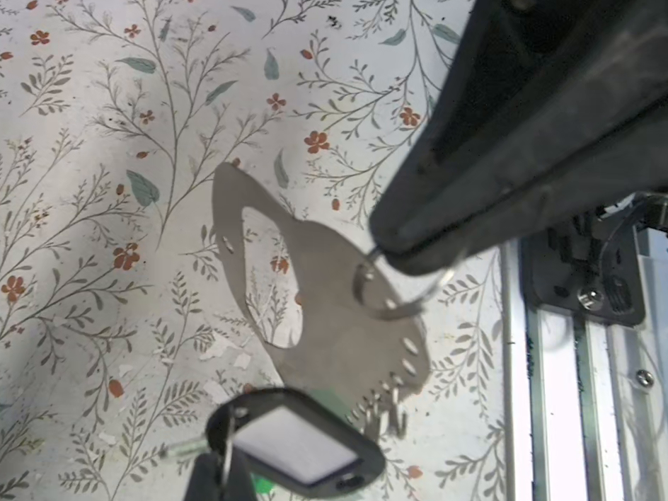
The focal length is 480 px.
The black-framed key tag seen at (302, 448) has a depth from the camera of 10.1 centimeters.
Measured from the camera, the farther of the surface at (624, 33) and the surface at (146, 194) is the surface at (146, 194).
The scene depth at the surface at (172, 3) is 38.9 centimeters.
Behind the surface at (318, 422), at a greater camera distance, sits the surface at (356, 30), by 32.2 centimeters.
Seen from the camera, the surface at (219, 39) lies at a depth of 38.5 centimeters.
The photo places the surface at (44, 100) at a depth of 32.9 centimeters.
